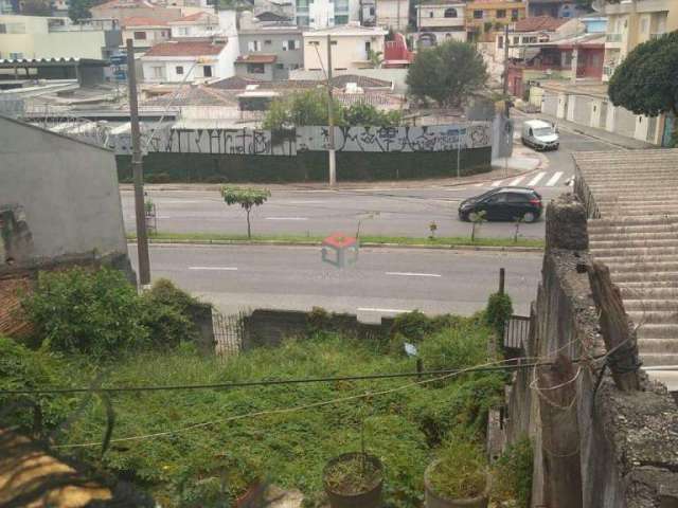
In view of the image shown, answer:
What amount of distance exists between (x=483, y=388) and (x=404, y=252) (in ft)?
38.0

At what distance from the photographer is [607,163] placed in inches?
554

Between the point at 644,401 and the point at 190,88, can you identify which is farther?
the point at 190,88

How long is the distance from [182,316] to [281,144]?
2296 centimetres

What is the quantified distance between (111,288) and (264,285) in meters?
6.83

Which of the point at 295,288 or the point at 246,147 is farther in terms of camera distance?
the point at 246,147

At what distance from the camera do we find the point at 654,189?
1202cm

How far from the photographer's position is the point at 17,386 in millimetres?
10055

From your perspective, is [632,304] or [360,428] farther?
[360,428]

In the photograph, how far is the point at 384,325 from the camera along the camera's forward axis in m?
14.5

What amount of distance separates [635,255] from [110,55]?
65.3 m

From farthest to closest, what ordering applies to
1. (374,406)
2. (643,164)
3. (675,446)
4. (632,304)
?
(643,164), (374,406), (632,304), (675,446)

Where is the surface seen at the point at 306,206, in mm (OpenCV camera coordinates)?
(-1398, -2039, 30422)

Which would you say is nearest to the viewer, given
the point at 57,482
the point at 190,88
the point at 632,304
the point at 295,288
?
the point at 57,482

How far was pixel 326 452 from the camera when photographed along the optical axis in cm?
966

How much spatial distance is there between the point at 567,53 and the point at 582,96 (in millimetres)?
16074

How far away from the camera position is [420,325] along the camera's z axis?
14.4 meters

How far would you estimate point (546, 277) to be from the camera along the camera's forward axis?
815cm

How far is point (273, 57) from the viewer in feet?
214

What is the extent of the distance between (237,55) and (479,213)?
4701 cm

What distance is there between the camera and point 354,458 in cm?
820

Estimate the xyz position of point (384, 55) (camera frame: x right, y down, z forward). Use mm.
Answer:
(4129, -18217, 64500)

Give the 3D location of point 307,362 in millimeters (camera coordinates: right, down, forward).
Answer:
(-570, 1982, 12836)
